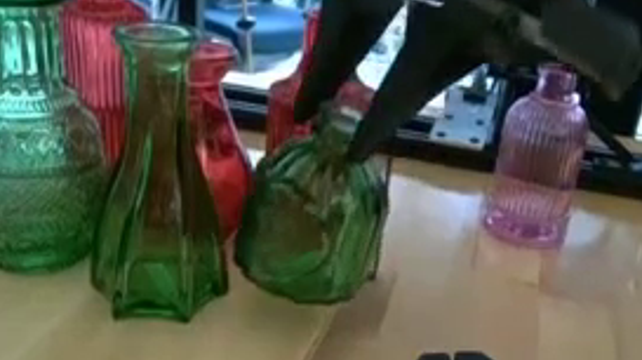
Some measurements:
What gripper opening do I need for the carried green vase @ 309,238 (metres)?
It measures about 0.066 m.
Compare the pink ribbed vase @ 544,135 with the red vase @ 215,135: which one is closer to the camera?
It looks like the red vase is nearer.
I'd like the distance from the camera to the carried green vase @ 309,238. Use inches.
I'd say 13.6 in.
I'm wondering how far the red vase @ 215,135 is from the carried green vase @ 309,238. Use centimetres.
That's roughly 10.0 cm.
